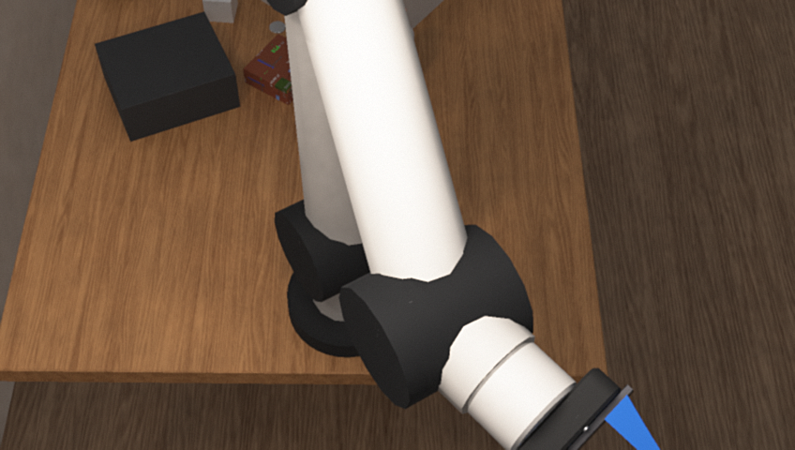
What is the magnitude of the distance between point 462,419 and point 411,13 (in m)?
0.847

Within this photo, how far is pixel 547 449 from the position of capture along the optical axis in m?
0.813

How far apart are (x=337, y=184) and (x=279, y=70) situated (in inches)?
18.67

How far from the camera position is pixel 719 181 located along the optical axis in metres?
2.390

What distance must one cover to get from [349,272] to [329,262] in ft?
0.091

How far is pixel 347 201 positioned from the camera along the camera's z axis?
1.064 meters

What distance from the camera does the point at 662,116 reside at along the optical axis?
2.493m

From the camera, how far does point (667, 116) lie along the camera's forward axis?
98.16 inches

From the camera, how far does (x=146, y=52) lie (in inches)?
56.64

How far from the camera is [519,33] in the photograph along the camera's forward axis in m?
1.564

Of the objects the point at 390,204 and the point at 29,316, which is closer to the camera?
the point at 390,204

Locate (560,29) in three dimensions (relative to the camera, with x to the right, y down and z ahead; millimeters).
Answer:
(233, -280, 1570)

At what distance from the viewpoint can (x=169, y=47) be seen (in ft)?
4.739

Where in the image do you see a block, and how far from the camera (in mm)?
(220, 10), 1546 mm

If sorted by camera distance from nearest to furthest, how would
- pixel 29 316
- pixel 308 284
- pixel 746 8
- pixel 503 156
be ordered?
pixel 308 284 < pixel 29 316 < pixel 503 156 < pixel 746 8

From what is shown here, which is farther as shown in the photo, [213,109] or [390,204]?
[213,109]

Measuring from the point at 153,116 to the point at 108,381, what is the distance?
0.354m

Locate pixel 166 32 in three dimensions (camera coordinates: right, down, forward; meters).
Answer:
(-0.307, -0.256, 1.460)
